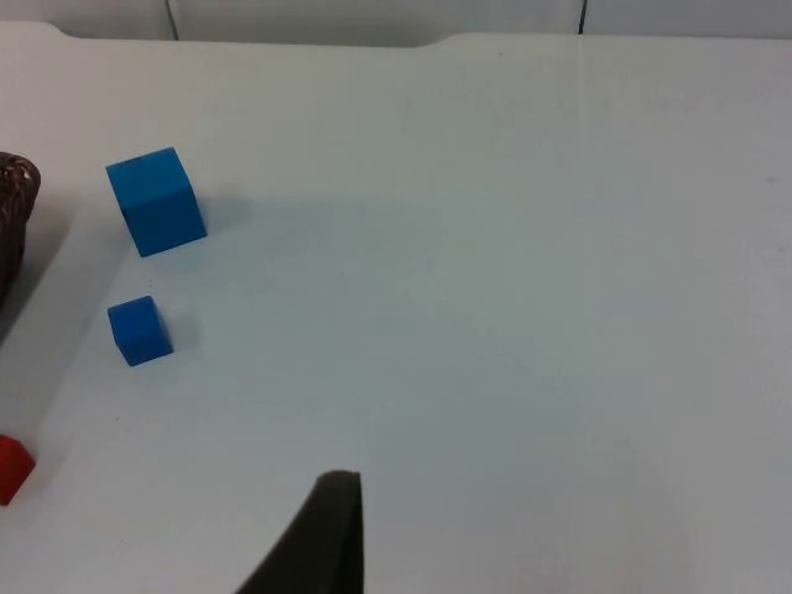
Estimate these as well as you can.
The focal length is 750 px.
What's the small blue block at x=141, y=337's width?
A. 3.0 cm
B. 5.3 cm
A
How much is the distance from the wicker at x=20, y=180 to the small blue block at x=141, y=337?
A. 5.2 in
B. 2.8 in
A
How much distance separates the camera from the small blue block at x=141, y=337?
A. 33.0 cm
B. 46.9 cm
B
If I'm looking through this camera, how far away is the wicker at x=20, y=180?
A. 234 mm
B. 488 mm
B
